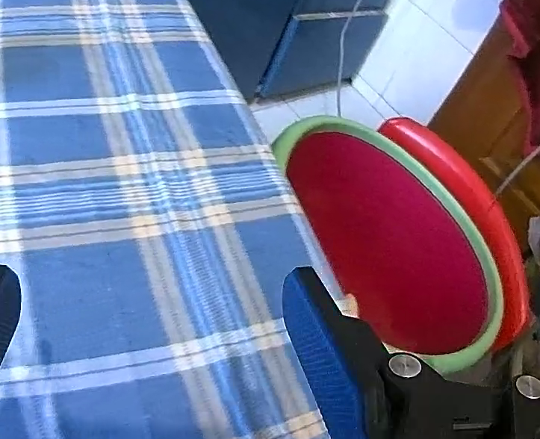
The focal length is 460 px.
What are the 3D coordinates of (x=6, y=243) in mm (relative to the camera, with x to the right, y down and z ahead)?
(-118, 14, 185)

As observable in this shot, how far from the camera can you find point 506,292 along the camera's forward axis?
1.394 ft

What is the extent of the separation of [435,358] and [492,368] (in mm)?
393

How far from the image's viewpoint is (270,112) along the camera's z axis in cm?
118.0

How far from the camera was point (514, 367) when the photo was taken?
58.6 centimetres

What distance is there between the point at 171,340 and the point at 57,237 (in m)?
0.07

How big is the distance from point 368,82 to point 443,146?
0.94 m

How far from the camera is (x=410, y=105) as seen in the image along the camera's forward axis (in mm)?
1292

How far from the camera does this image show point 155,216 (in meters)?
0.23

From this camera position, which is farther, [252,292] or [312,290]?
[252,292]

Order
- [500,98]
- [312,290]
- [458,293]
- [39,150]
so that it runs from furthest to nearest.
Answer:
[500,98] → [458,293] → [39,150] → [312,290]

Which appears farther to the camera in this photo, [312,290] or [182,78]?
[182,78]

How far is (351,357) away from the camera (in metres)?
0.09

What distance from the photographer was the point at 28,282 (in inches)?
7.13

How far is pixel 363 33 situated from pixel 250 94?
0.38 metres

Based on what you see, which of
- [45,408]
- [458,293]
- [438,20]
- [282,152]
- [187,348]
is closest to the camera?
[45,408]

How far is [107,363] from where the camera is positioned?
0.582 ft

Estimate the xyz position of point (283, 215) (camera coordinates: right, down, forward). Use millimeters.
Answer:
(7, -2, 256)

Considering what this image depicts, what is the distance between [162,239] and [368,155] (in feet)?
0.96

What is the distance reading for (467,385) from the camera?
0.282 ft

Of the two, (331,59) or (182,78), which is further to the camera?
(331,59)

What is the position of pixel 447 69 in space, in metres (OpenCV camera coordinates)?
(0.502, -0.380, 1.153)

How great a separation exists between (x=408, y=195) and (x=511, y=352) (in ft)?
1.13
